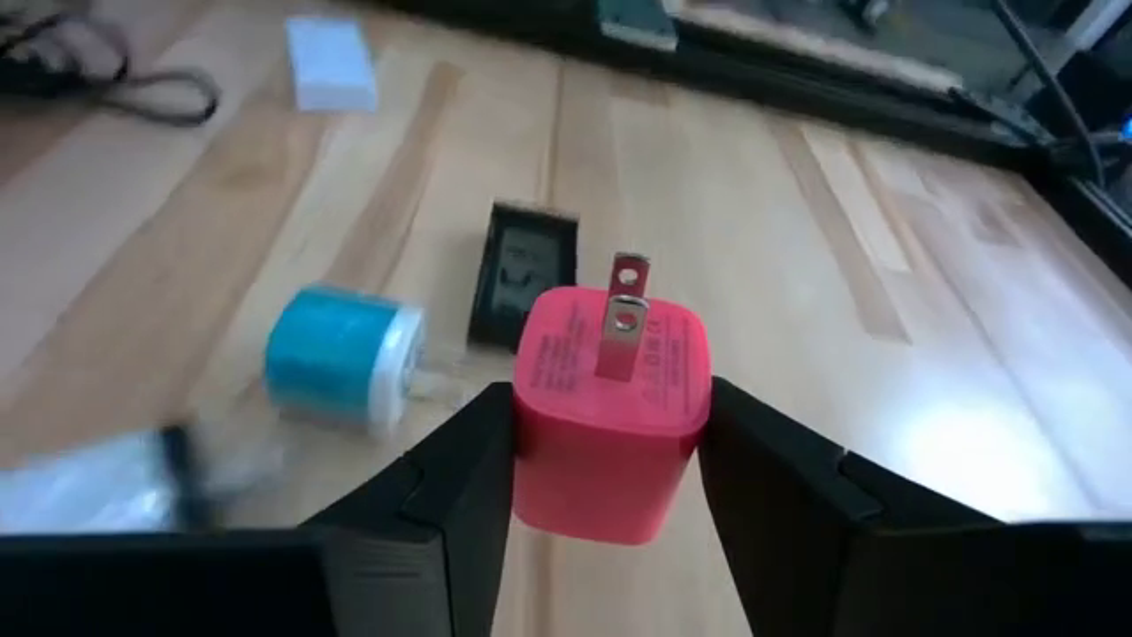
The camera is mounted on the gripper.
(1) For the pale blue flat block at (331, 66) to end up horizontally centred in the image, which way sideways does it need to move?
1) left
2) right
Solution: 2
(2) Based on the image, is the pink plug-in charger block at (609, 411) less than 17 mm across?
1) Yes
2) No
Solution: 2
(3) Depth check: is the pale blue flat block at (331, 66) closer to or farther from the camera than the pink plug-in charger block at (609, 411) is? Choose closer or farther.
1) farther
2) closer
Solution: 1
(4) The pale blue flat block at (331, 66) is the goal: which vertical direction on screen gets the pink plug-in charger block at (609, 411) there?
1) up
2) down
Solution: 1
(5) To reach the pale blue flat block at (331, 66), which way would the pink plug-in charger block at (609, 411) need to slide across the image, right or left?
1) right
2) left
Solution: 2
